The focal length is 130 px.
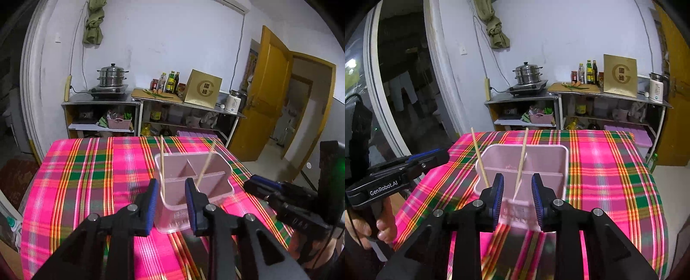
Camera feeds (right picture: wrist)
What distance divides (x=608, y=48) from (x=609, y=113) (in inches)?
28.05

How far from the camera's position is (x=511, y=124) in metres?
1.371

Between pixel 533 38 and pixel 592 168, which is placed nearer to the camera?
pixel 592 168

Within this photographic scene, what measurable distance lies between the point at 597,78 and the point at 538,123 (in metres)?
0.794

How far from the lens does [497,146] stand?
25.5 cm

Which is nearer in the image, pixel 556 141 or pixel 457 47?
pixel 556 141

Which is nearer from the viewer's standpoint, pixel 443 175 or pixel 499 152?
pixel 499 152

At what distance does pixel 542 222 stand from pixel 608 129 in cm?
136.7

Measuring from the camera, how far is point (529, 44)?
1.187 meters

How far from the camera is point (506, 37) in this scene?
3.920 ft

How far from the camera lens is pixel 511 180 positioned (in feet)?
0.727

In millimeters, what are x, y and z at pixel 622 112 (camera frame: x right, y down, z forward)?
(1092, -330, 1015)

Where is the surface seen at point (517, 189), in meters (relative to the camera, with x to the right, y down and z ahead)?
(0.000, 0.073, 0.206)

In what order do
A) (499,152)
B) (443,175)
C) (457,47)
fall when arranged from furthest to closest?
(457,47)
(443,175)
(499,152)

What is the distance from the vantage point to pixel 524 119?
130.3 centimetres

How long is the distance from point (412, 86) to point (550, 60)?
7.986 feet

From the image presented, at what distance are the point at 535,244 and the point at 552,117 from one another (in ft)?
3.520

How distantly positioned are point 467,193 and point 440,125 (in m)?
2.772

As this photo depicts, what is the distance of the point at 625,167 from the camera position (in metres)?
0.280

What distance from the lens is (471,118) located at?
120.5 cm

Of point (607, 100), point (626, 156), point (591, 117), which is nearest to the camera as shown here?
point (626, 156)

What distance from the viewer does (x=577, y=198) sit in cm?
26.3

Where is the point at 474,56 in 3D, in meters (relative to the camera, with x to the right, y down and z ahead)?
(-0.422, -0.868, 1.049)
